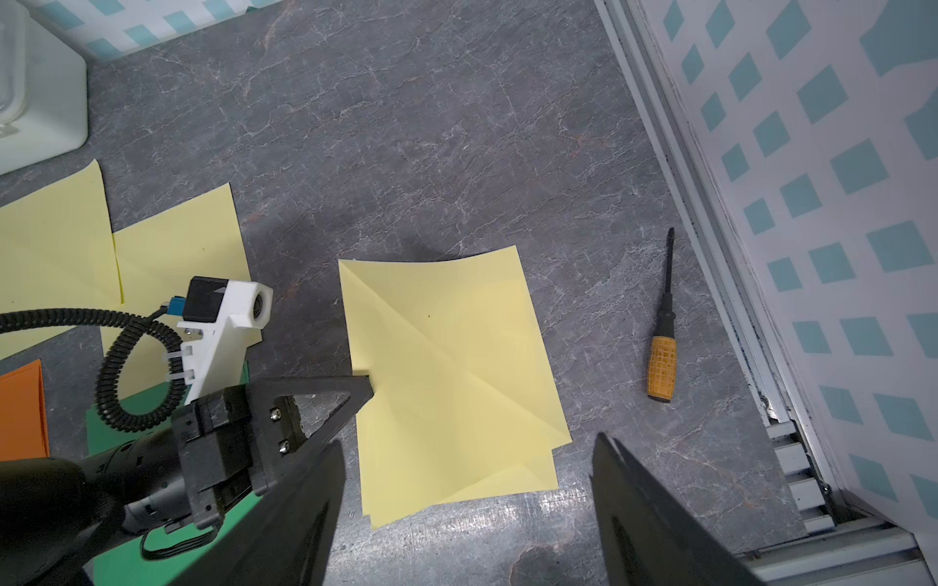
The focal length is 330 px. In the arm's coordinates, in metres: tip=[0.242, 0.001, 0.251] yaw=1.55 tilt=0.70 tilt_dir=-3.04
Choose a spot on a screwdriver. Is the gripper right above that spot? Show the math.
Screwdriver: pixel (662, 363)
Going straight down, the gripper lands at: (486, 397)
Gap right in the image ~ 0.164 m
Gap up in the image ~ 0.032 m
Image right, in the arm's axes = (cos(yaw), sin(yaw)) = (cos(1.55), sin(1.55)) = (0.021, 1.000)
Image up, in the arm's axes = (-sin(yaw), cos(yaw)) = (-1.000, 0.021)
Move = gap right * image right + gap up * image up = 0.164 * (0.021, 1.000) + 0.032 * (-1.000, 0.021) = (-0.029, 0.165) m
New position = tip + move = (0.242, 0.001) + (-0.029, 0.165) = (0.213, 0.166) m
Distance to move = sqrt((-0.029)**2 + 0.165**2) = 0.168 m
Lined up (within 0.02 m)? 0.168 >= 0.02, so no
